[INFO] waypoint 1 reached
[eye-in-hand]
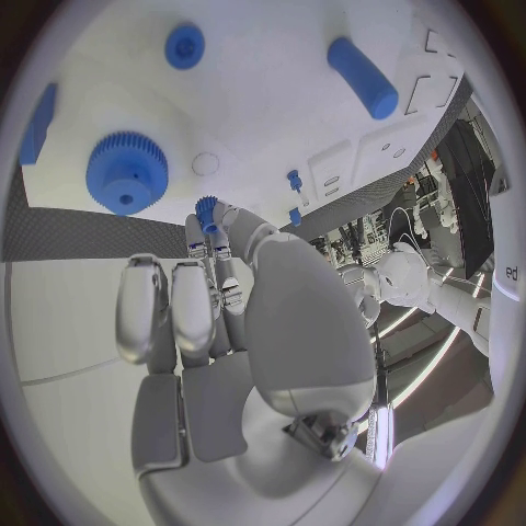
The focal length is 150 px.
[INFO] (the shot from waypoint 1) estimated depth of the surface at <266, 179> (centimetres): 16.5
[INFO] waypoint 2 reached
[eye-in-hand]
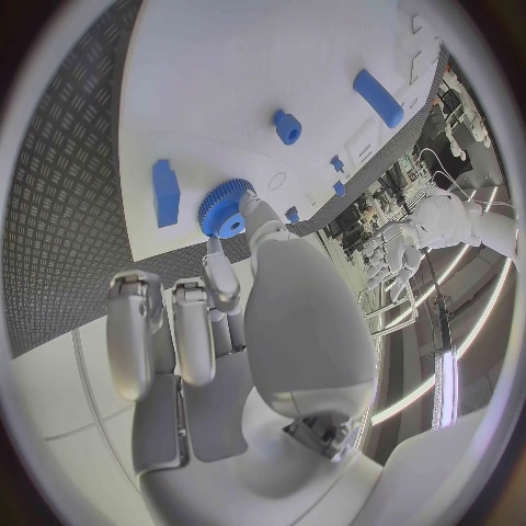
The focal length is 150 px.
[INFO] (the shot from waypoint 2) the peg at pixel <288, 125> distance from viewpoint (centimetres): 6.9
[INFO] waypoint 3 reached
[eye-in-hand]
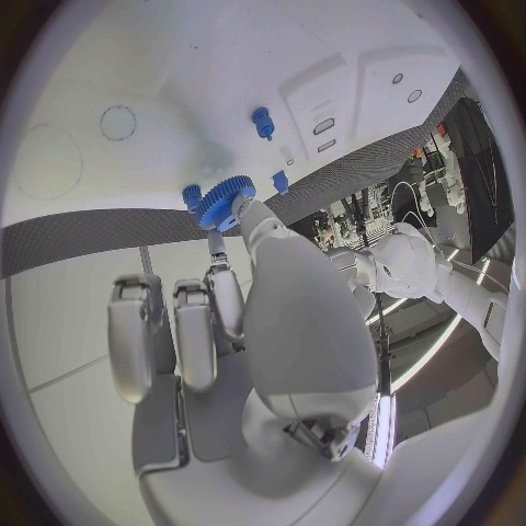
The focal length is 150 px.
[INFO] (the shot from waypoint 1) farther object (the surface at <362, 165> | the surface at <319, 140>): surface at <362, 165>
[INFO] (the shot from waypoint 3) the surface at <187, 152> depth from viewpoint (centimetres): 11.1
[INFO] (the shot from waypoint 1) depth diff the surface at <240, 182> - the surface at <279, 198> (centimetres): -6.5
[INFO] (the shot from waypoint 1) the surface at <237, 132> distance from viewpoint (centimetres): 9.6
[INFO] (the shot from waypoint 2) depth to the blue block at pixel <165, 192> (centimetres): 6.5
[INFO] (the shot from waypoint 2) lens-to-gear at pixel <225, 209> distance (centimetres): 12.7
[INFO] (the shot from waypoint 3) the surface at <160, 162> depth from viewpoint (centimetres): 10.4
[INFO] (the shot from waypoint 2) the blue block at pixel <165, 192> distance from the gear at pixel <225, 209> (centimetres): 6.5
